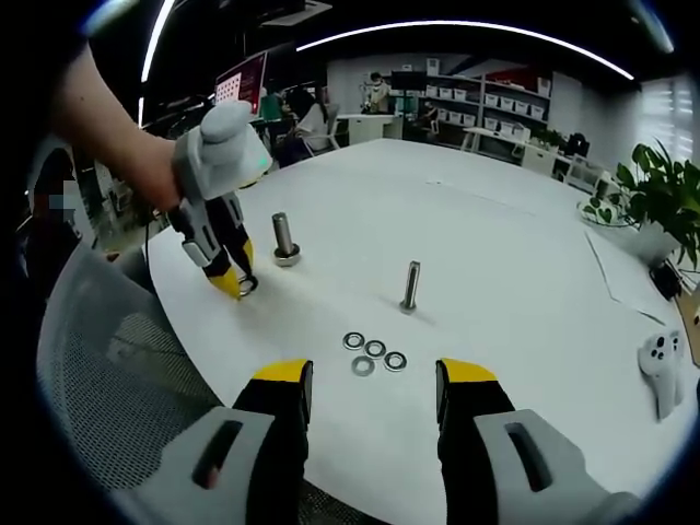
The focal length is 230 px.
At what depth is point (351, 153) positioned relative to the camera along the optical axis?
0.813m

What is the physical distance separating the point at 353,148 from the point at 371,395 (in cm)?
94.7

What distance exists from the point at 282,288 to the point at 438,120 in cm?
542.5

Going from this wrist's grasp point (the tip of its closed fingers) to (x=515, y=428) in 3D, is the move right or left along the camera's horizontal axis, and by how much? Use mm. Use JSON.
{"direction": "right", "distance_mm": 38}

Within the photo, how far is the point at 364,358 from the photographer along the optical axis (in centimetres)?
19.2

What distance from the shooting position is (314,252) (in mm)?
317

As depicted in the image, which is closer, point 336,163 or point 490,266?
point 490,266

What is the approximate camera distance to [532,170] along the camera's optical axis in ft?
6.733

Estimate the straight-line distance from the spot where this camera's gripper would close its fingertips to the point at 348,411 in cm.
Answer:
7.2

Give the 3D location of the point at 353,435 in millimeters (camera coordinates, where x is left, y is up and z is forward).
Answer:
(8, -131, 136)

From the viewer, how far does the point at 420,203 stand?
0.436 metres

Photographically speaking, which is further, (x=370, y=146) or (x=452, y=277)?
(x=370, y=146)

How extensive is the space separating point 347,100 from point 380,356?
6468mm

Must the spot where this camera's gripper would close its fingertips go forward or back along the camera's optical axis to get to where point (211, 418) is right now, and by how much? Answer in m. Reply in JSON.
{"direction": "back", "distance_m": 0.078}

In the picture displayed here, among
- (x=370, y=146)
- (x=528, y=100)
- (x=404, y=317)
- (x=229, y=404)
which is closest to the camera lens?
(x=229, y=404)

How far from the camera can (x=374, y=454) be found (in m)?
0.123

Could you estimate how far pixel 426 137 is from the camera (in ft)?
13.943

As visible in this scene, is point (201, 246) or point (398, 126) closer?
point (201, 246)

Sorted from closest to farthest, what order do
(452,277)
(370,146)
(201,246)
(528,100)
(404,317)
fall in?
(201,246) < (404,317) < (452,277) < (370,146) < (528,100)

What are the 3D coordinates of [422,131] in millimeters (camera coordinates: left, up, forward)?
(-1207, 2684, 4177)

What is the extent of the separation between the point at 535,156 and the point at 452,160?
2.208 metres

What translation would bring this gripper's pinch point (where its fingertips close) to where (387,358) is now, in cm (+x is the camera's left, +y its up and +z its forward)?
(-0.9, -3.1, 6.3)

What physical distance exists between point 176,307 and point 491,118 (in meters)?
5.407

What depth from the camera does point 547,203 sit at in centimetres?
49.1

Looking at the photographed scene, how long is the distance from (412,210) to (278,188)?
341 mm

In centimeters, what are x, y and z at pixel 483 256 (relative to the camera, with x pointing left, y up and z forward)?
(-17.2, 0.6, 30.3)

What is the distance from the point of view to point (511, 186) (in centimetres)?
57.2
